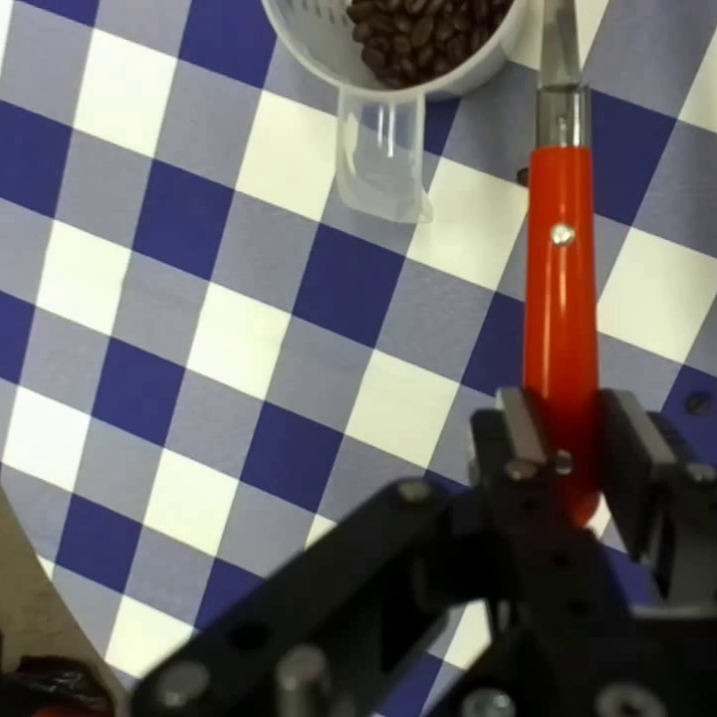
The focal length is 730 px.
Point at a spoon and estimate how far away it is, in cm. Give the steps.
Location: (561, 288)
Edges: (526, 263), (594, 262)
Apparent span = sqrt((594 - 526)^2 + (263 - 262)^2) = 68 px
Real span ≈ 1.6 cm
Depth = focal length * real span / apparent span = 730 * 1.6 / 68 = 17.2 cm
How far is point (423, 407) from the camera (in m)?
0.324
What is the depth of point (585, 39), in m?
0.278
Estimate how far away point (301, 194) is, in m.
0.314
